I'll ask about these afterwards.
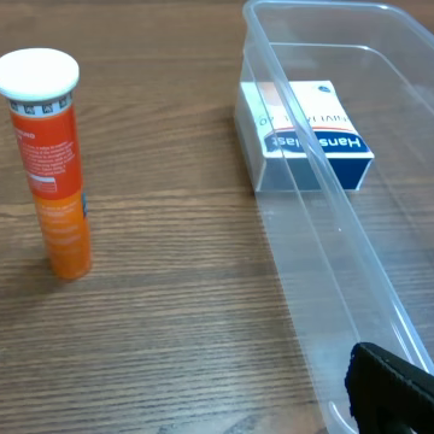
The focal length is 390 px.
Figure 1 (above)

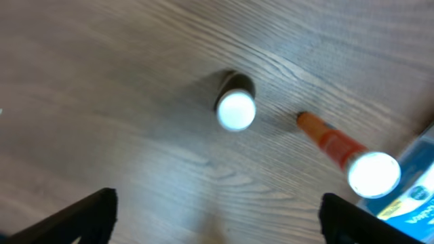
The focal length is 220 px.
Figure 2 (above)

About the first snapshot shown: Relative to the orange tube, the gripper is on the right.
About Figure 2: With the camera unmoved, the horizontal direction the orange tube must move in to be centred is left.
